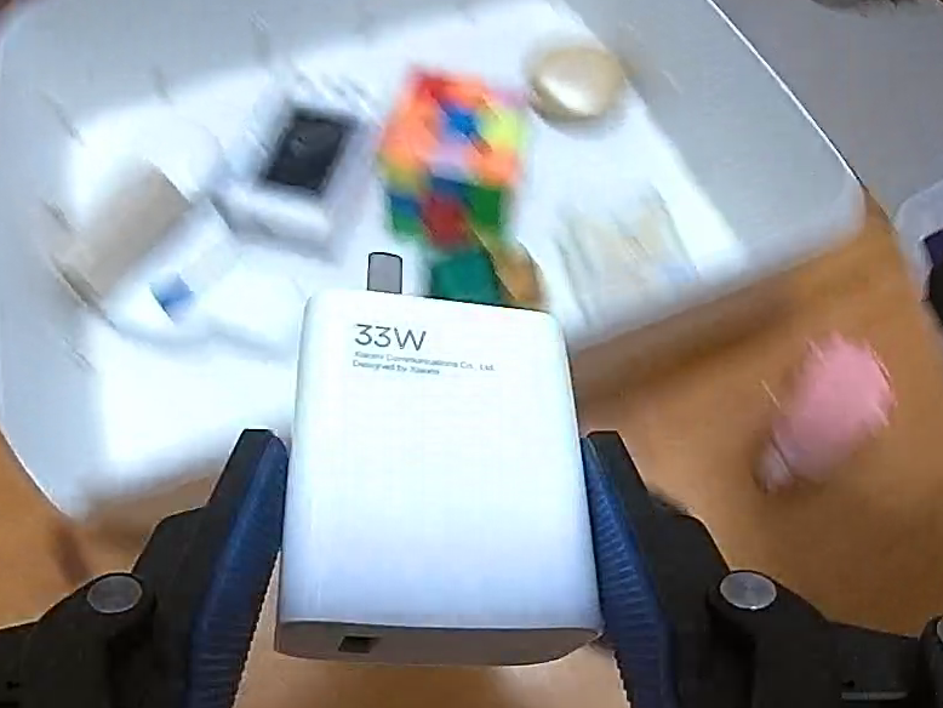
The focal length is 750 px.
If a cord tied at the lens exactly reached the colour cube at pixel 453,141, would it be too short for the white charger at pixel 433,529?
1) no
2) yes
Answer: 1
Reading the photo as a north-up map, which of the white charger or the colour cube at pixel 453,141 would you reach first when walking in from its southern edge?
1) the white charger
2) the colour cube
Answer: 1
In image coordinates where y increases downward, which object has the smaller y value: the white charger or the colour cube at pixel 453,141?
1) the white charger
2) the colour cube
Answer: 2
